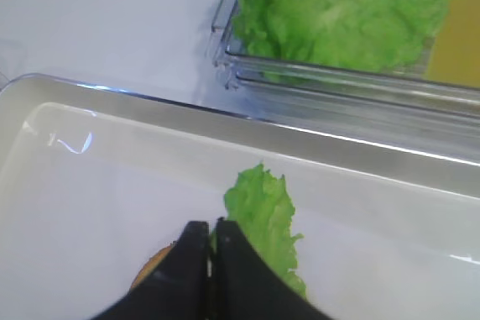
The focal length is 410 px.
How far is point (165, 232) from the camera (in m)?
0.26
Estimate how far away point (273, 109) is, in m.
0.26
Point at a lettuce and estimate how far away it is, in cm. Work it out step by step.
Pixel: (357, 24)
Opposite edges: (234, 25), (440, 25)
Span in the image = 440 − 234 = 206 px
Actual span ≈ 11.3 cm
Depth = focal length × actual span / span in the image = 410 × 11.3 / 206 = 22.5 cm
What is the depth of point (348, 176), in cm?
23.7
